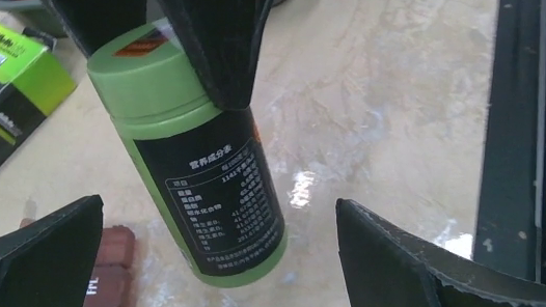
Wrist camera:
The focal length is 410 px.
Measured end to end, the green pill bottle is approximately 110 millimetres.
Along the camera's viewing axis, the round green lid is 118 millimetres out.
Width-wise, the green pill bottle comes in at 44 millimetres.
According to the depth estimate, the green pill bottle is 132 millimetres from the camera.
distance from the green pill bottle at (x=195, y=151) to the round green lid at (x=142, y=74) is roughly 30 millimetres
